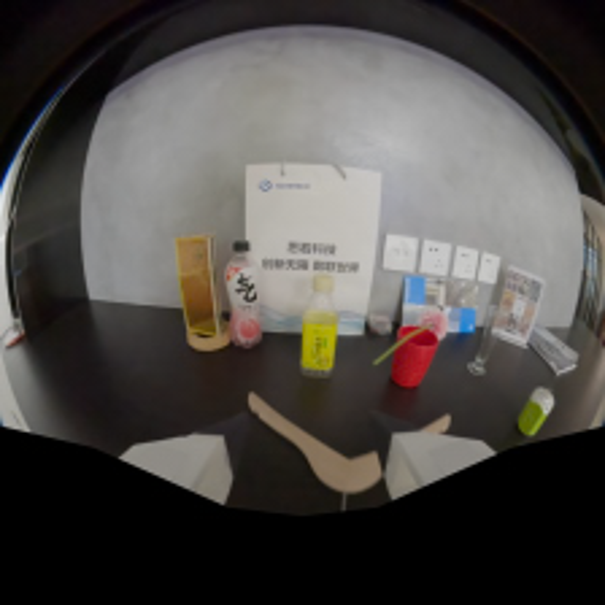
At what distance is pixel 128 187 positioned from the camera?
0.486m

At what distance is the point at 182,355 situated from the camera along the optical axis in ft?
1.373

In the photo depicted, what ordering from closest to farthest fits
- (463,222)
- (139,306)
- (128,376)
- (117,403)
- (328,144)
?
(117,403)
(128,376)
(328,144)
(463,222)
(139,306)

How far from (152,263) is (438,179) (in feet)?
2.615

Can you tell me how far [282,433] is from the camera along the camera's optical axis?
0.886 ft

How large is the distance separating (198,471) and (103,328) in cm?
64.3

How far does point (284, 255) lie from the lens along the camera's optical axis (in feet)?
1.455

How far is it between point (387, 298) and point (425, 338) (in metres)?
0.208

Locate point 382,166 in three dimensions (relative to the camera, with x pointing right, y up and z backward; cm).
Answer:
(18.3, 31.8, -45.3)

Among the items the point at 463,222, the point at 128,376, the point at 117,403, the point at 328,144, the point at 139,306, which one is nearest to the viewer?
the point at 117,403

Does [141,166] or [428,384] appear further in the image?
[141,166]

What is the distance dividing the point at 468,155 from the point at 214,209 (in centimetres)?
68.8

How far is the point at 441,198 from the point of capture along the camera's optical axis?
46.5cm

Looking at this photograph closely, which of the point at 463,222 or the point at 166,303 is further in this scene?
the point at 166,303

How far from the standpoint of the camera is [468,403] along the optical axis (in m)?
0.305

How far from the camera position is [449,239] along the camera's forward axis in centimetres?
49.9

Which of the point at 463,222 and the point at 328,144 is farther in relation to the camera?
the point at 463,222

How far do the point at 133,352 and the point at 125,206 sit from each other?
445 mm

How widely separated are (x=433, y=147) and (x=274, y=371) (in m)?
0.632

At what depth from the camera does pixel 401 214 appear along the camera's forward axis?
0.491 meters

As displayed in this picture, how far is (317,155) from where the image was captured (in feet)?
1.493

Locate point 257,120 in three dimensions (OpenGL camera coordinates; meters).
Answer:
(-0.106, 0.438, -0.425)

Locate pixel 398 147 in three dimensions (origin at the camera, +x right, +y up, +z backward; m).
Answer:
(0.226, 0.371, -0.430)
